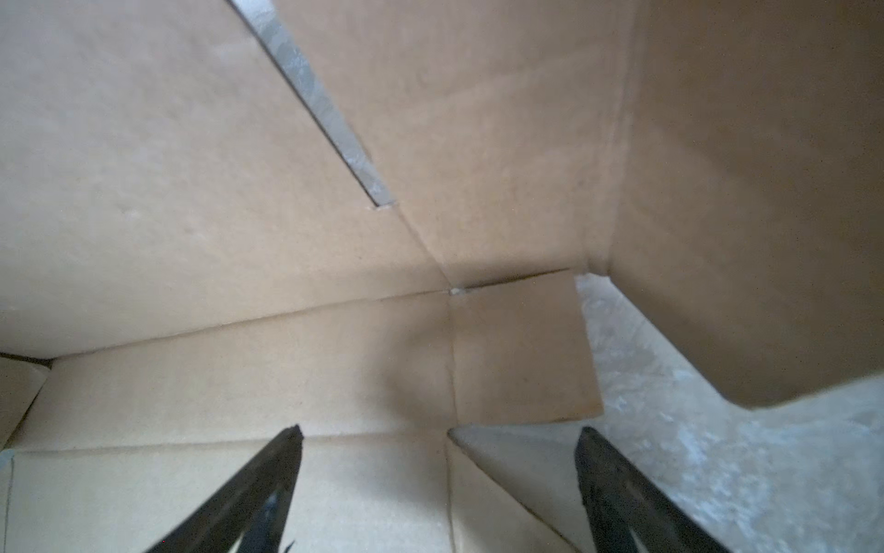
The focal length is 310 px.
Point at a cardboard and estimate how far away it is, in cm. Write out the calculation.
Pixel: (523, 355)
Opposite edges: (455, 369), (587, 341)
Size in the image = √((587 - 455)² + (369 - 341)²) = 135 px
Physical size ≈ 4.9 cm
Distance = focal length · physical size / size in the image = 310 · 4.9 / 135 = 11.3 cm
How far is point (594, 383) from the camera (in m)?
0.106
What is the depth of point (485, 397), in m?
0.116
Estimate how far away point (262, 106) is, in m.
0.062
